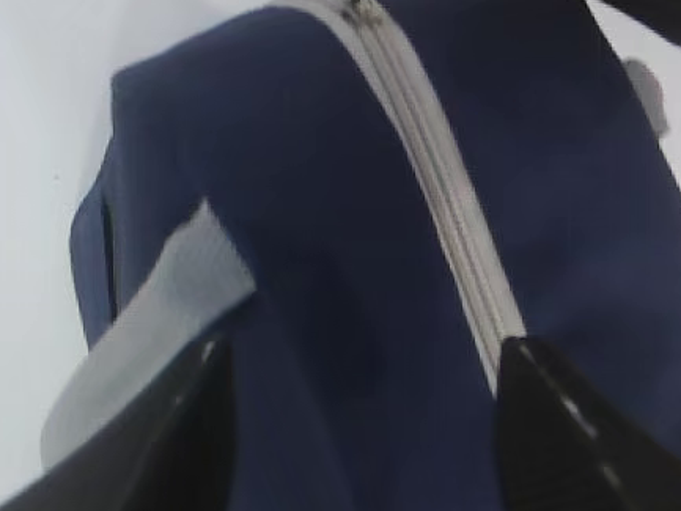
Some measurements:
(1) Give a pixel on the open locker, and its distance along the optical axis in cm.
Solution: no open locker visible
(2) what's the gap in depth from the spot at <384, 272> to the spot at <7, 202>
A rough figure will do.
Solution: 20 cm
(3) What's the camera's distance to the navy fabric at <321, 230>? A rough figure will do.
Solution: 14 cm
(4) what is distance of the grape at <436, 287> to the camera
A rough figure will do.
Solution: grape not visible
